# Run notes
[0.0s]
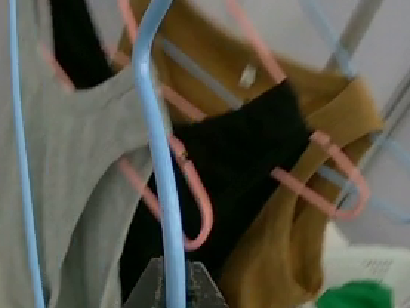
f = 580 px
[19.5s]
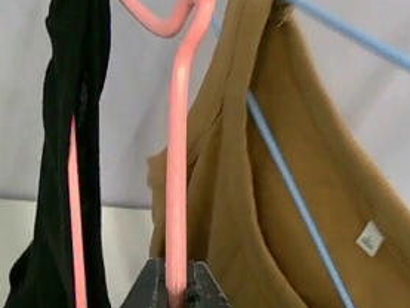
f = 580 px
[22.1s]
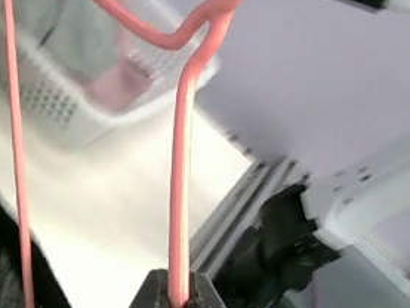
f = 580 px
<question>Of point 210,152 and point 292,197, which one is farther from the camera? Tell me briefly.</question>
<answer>Point 210,152, by depth.</answer>
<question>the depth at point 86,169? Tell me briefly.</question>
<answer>Point 86,169 sits about 25.8in away.</answer>
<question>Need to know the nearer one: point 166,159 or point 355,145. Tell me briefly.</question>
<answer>It looks like point 166,159 is nearer.</answer>
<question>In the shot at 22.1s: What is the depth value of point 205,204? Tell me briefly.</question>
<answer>Point 205,204 sits about 29.5in away.</answer>
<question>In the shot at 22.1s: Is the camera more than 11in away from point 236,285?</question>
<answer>Yes</answer>
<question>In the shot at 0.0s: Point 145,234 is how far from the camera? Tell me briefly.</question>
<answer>Its depth is about 19.6in.</answer>
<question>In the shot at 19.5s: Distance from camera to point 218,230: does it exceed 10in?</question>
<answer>Yes</answer>
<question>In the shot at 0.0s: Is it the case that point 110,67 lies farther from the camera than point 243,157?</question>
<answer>Yes</answer>
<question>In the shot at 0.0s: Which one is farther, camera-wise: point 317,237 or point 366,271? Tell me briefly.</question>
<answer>Point 366,271 lies farther out.</answer>
